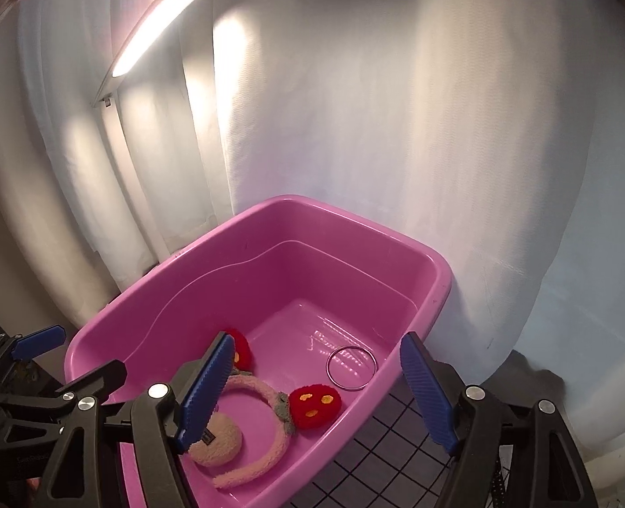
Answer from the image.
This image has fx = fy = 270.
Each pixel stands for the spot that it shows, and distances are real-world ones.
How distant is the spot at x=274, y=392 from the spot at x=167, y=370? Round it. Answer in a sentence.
The spot at x=167, y=370 and the spot at x=274, y=392 are 15 centimetres apart.
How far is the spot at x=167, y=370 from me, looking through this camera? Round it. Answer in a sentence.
The spot at x=167, y=370 lies at roughly 30 centimetres from the camera.
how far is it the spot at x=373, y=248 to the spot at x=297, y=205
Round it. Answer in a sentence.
From the spot at x=373, y=248 to the spot at x=297, y=205 it is 11 centimetres.
